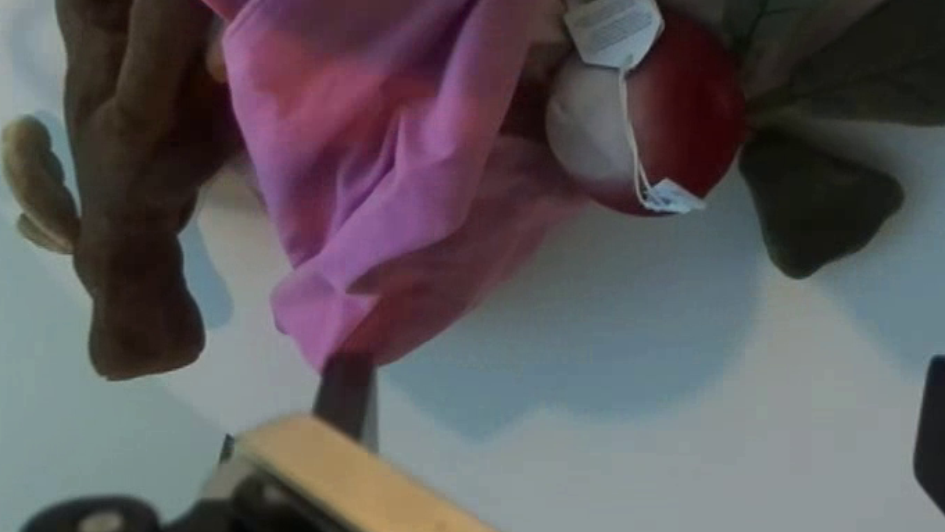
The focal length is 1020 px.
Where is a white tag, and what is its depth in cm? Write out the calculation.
Location: (614, 17)
Opposite edges: (574, 40), (658, 6)
Span in pixels = √((658 − 574)² + (40 − 6)²) = 91 px
Physical span ≈ 3.4 cm
Distance = focal length × physical span / span in pixels = 1020 × 3.4 / 91 = 38.1 cm
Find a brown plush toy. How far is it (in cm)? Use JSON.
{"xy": [145, 97], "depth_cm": 37.6}
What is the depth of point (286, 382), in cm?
55.2
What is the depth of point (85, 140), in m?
0.396
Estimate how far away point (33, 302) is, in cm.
112.4
